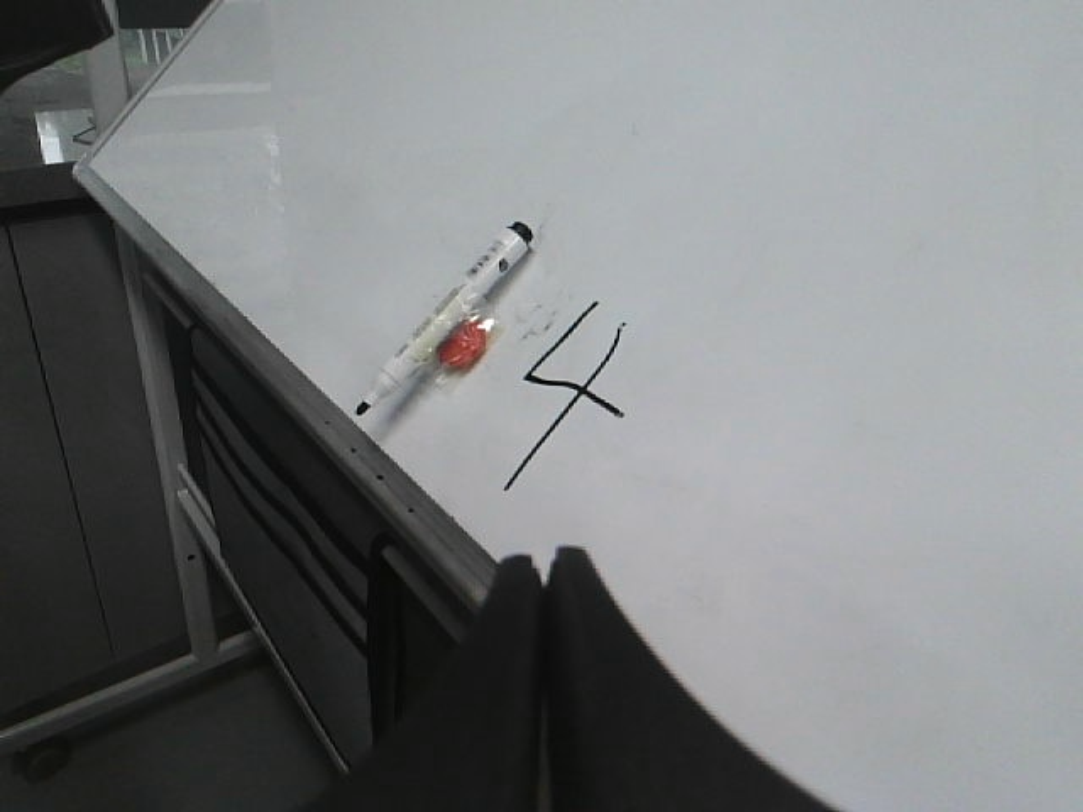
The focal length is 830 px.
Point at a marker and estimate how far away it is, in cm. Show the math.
Location: (510, 246)
Edges: (358, 414), (526, 228)
Span in the image = √((526 - 358)² + (414 - 228)²) = 251 px
Physical span ≈ 12.9 cm
Depth = focal length · physical span / span in the image = 830 · 12.9 / 251 = 42.7 cm
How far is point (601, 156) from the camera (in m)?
0.447
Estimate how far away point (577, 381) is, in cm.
38.4
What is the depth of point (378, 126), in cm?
58.4
